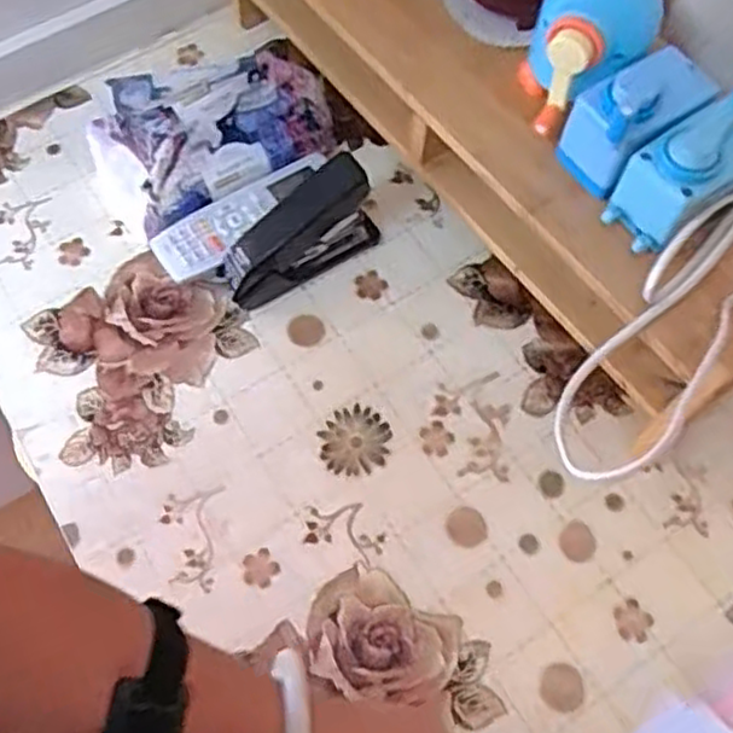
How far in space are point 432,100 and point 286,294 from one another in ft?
0.575

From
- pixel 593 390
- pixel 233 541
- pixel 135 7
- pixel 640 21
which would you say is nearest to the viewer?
pixel 640 21

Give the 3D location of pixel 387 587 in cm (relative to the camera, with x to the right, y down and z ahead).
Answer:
(1.2, 14.0, 53.8)

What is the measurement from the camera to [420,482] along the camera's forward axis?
1.861 ft

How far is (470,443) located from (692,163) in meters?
0.230

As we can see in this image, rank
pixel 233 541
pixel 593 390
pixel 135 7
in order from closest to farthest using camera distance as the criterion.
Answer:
pixel 233 541
pixel 593 390
pixel 135 7

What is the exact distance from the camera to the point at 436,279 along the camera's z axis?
0.633 m

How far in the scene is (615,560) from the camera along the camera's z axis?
553 millimetres

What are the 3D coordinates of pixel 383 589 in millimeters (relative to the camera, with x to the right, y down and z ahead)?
(10, 142, 538)

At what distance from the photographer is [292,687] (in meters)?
0.416

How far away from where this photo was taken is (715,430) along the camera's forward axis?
0.591 meters

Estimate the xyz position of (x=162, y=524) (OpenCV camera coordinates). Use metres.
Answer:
(-0.135, 0.104, 0.545)

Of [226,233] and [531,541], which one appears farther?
[226,233]

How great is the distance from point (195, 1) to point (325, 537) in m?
0.482

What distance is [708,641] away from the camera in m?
0.535

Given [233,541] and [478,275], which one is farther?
[478,275]

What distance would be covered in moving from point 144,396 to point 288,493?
0.409 feet

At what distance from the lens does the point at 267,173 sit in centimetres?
63.8

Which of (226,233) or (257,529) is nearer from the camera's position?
(257,529)

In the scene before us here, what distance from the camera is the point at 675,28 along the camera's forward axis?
23.14 inches

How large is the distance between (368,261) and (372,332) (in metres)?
0.060

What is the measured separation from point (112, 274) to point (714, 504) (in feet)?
1.487

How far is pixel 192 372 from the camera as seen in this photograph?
1.940 ft
